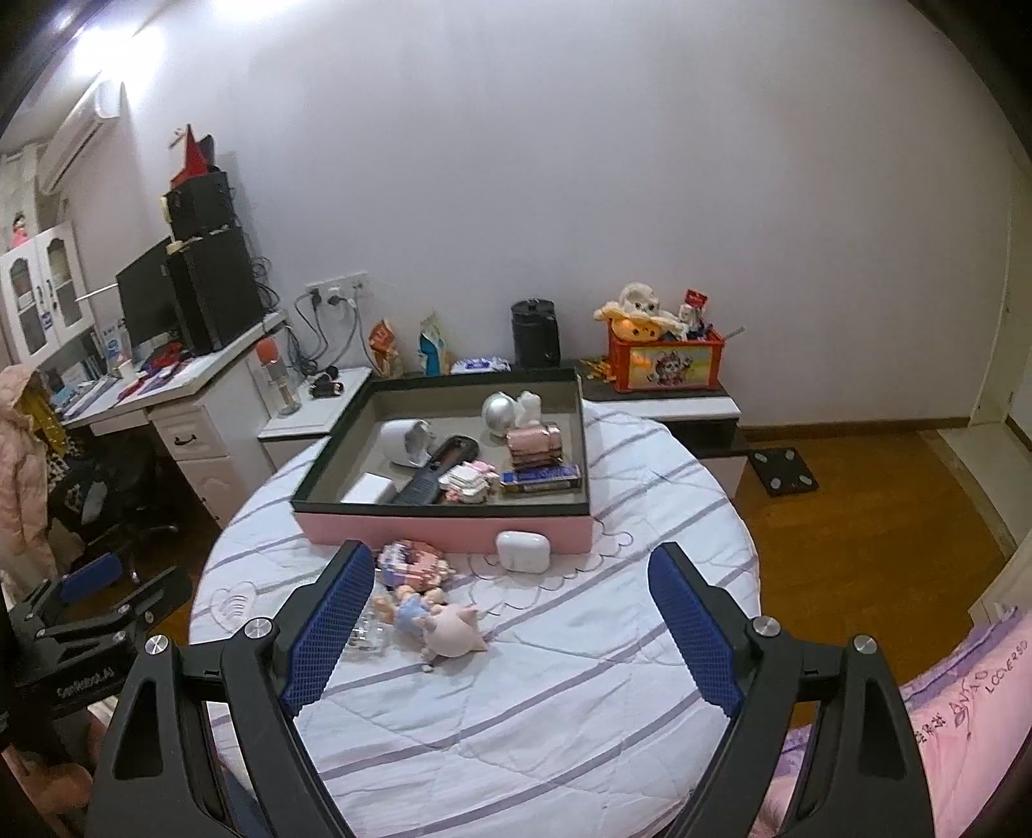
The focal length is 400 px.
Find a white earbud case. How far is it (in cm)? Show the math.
Position in the image: (522, 550)
Edges: (496, 550), (550, 554)
Apparent size = sqrt((550 - 496)^2 + (554 - 550)^2) = 54 px
Physical size: about 4.3 cm
Distance = focal length * physical size / apparent size = 400 * 4.3 / 54 = 31.9 cm
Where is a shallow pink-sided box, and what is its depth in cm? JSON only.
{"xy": [451, 525], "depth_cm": 32.3}
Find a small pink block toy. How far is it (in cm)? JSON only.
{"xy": [413, 564], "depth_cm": 32.5}
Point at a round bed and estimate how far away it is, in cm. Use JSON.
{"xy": [516, 740], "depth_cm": 20.4}
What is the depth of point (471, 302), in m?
1.22
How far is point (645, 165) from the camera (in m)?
0.92
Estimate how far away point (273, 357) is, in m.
1.05
